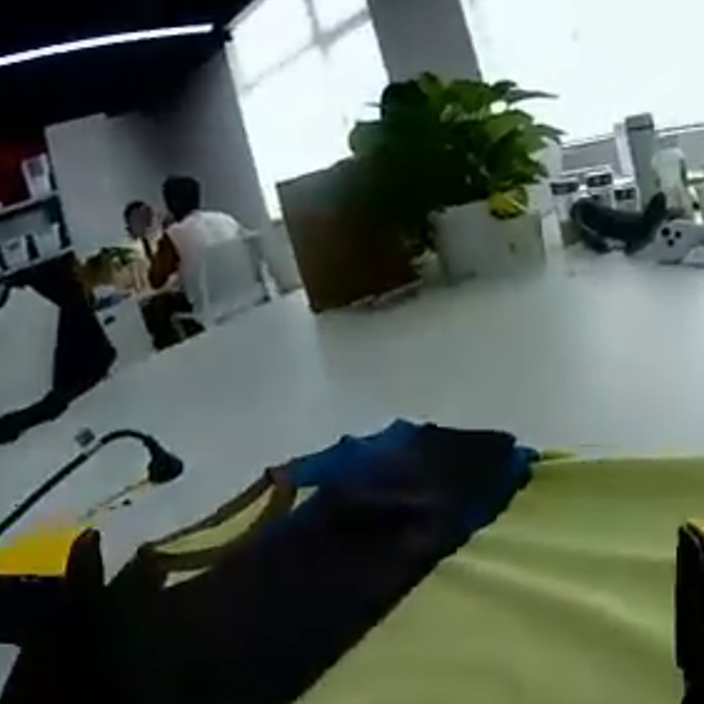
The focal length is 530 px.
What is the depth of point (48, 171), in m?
4.057
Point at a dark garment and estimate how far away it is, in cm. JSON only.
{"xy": [203, 657], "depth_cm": 20.6}
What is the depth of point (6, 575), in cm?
7.2
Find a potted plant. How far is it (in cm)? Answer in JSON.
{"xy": [445, 158], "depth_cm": 83.6}
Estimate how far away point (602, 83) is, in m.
2.178
